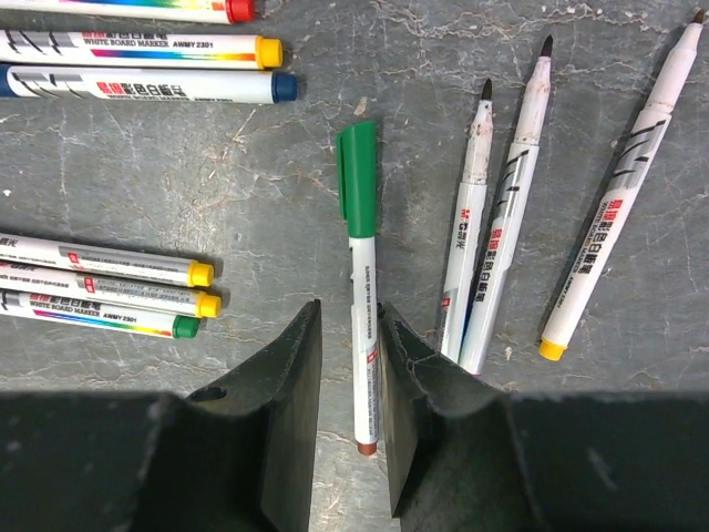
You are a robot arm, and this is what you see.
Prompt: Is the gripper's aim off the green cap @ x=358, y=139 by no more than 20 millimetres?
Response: nope

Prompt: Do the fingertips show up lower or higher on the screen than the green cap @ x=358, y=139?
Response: lower

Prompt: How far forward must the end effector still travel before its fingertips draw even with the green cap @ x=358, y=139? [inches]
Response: 2.0 inches

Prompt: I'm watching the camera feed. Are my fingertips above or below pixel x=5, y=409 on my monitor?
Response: above

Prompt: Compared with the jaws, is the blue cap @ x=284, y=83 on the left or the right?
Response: left

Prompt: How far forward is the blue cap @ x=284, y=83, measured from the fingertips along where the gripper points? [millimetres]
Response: 62 millimetres

